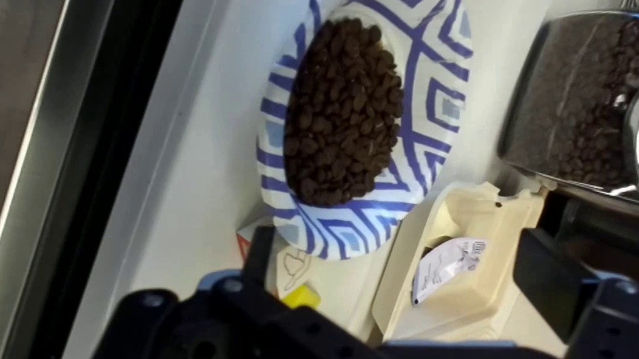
- the spot at (597, 151)-the spot at (528, 295) closer to camera: the spot at (528, 295)
- true distance the spot at (376, 48) to the spot at (515, 51): 19.3 cm
- camera range to the spot at (206, 108): 19.3 cm
- farther object (the spot at (376, 48) | the spot at (499, 248)): the spot at (499, 248)
